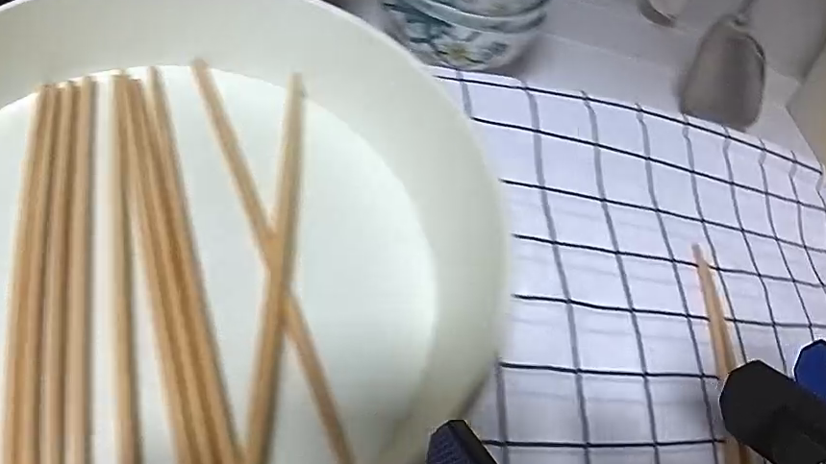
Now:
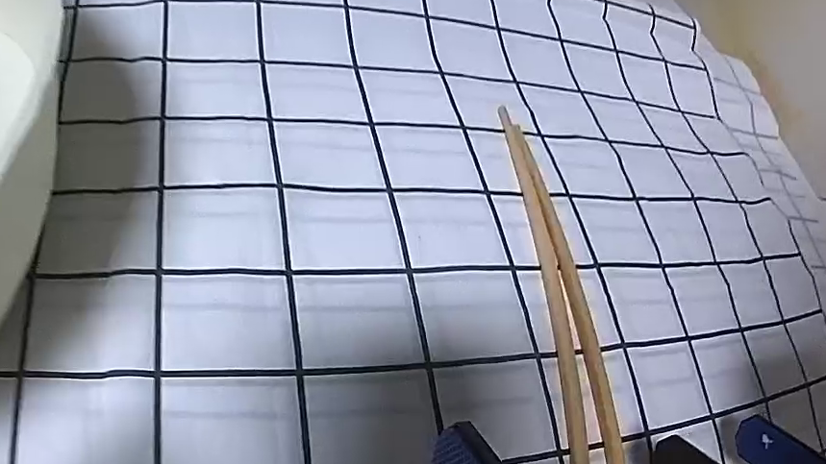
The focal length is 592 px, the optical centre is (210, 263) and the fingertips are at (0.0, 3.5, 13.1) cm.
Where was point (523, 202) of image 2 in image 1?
[709, 325]
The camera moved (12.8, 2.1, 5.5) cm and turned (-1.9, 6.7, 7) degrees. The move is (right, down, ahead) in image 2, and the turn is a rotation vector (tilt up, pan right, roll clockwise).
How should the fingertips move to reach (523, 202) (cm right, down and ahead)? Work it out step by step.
Same point in image 1: (709, 325)
Lens distortion: too large to triangulate
Depth by eye ≈ 23.9 cm
Right of the camera ≈ 14.1 cm
Down from the camera ≈ -2.8 cm
Offset = (right, down, depth) − fingertips = (14.1, -2.8, 23.9) − (0.0, 3.5, 13.1) = (14.1, -6.3, 10.8) cm
Is that point where the fingertips would close? no
